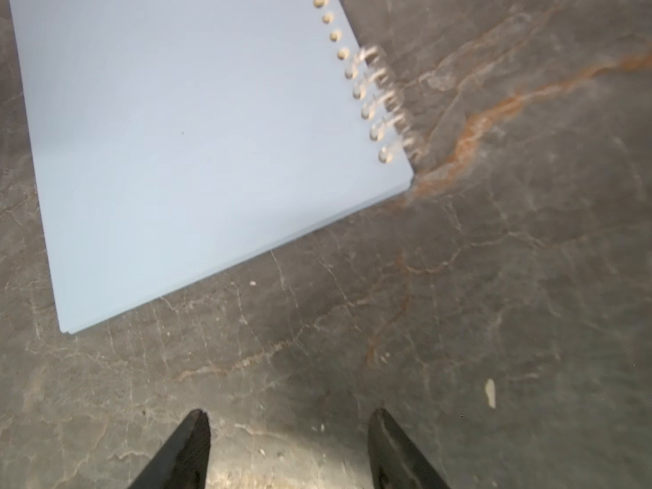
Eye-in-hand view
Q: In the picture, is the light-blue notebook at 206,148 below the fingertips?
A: No
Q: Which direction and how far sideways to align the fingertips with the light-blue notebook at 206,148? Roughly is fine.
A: Left: 42 millimeters
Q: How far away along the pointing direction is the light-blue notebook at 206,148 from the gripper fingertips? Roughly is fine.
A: 90 millimeters
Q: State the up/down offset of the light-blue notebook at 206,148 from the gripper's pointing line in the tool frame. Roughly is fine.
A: Up: 68 millimeters
